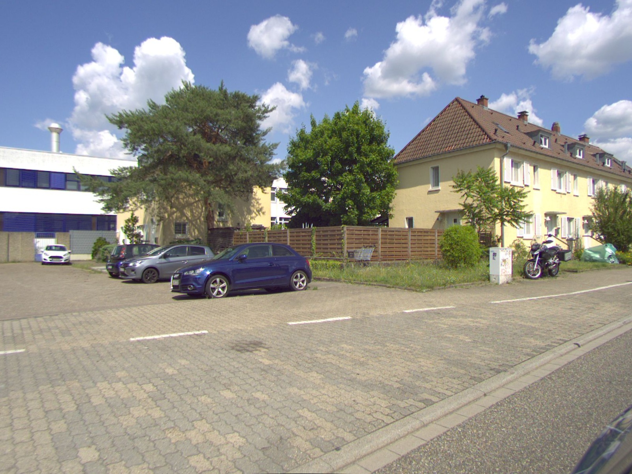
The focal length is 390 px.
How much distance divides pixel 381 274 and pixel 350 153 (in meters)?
12.5

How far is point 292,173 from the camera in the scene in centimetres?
2770

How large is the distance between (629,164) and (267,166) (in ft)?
109

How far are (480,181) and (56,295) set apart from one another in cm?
1762

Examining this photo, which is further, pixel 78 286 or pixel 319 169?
pixel 319 169

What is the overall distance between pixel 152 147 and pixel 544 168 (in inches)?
885

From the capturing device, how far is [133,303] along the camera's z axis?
27.6ft

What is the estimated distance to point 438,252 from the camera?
18415 mm

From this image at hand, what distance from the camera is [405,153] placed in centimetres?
2655

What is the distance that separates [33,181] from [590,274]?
43.4 meters

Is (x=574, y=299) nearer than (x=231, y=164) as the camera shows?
Yes

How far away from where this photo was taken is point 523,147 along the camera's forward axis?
22.2 metres

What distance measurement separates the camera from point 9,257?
102 ft

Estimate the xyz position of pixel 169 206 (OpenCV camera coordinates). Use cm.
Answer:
(-942, -188, 2482)

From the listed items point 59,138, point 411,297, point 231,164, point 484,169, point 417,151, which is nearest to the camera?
point 411,297

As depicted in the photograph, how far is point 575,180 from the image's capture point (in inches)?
1050

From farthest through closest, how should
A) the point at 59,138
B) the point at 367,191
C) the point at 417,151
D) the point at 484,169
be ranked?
the point at 59,138 → the point at 417,151 → the point at 367,191 → the point at 484,169

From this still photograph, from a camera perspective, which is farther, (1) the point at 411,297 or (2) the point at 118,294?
(2) the point at 118,294

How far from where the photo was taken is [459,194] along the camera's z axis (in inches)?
899

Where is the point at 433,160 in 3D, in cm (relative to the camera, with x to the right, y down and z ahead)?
(720, -451, 2432)

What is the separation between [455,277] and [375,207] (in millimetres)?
14025

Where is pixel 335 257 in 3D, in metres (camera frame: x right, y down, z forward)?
(0.78, 0.80, 15.57)

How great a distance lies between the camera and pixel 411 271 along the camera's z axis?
537 inches
